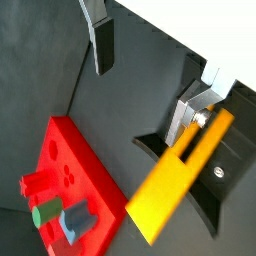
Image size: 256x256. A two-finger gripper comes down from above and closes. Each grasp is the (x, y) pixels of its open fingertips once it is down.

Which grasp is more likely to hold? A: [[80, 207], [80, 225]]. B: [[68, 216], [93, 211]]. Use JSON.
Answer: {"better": "B", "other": "too_narrow"}

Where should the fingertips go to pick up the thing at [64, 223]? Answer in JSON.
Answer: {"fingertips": [[76, 188], [85, 246]]}

